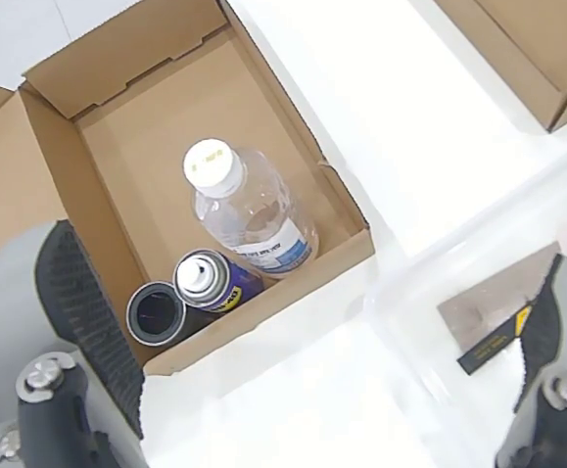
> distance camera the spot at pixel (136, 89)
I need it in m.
The depth is 0.523 m.
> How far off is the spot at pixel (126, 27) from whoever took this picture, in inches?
The camera is 18.8 in from the spot at pixel (126, 27).
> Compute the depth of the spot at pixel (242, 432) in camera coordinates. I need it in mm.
Somewhere near 408 mm.
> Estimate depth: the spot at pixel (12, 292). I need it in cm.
10.0 cm from the camera.
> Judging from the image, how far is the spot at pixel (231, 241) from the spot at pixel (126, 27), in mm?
I'd say 287 mm.
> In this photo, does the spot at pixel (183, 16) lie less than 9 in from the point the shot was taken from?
No
